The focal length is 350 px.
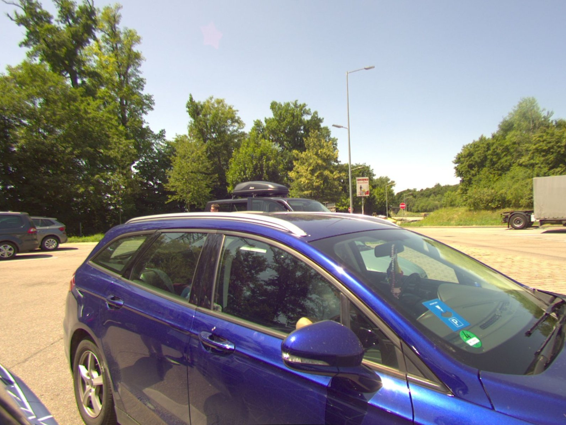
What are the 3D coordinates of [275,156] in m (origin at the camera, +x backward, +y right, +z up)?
(-36.01, -0.71, 5.53)

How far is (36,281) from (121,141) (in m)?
24.3

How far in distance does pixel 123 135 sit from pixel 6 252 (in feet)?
69.8

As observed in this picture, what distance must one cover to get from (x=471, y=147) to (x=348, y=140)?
31.4 m

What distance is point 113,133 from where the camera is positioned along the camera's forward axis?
30.6 metres

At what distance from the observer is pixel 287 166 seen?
6880 centimetres

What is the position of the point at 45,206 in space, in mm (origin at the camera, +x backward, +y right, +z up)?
(-26939, -17574, 454)

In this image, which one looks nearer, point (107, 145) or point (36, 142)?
point (36, 142)

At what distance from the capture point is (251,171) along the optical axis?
34280 mm

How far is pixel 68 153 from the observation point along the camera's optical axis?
25.3 m

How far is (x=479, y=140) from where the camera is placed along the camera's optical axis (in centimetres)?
4698

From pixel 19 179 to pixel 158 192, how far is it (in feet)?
44.9

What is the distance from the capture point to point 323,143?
2514 cm

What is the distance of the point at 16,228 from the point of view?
525 inches

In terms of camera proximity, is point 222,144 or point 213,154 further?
point 222,144

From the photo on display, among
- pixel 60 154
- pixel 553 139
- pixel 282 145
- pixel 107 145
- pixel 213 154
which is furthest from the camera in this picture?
pixel 282 145

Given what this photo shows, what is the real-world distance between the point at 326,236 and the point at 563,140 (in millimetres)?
42708

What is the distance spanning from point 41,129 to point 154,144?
18.1 metres

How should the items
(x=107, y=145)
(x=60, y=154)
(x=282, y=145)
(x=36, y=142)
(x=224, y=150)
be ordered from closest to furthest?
(x=36, y=142)
(x=60, y=154)
(x=107, y=145)
(x=224, y=150)
(x=282, y=145)

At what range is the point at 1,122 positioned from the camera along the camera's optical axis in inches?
1024

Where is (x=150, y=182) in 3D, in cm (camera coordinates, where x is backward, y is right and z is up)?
(-4234, -1553, 341)

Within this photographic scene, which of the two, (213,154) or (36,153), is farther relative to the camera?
(213,154)

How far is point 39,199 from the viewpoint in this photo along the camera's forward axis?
27.7 m
